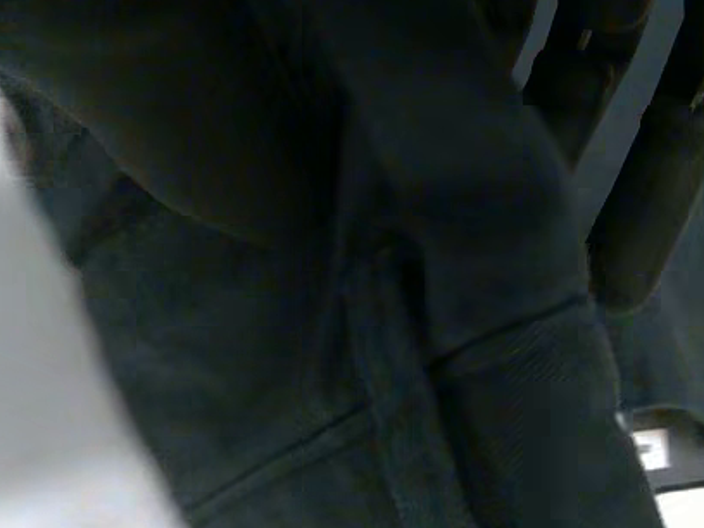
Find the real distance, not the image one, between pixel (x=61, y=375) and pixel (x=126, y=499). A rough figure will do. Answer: 0.04 m
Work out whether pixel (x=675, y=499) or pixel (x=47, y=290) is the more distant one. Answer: pixel (x=675, y=499)
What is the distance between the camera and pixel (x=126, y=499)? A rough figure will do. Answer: 0.19 m
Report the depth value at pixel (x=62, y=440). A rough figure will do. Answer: 0.18 m
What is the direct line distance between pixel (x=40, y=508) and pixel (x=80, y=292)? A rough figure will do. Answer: 0.06 m
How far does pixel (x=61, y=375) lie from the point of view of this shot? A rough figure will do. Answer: 0.19 m
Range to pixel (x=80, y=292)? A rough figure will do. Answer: 0.19 m
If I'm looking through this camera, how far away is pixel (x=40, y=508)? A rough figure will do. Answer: 0.18 m
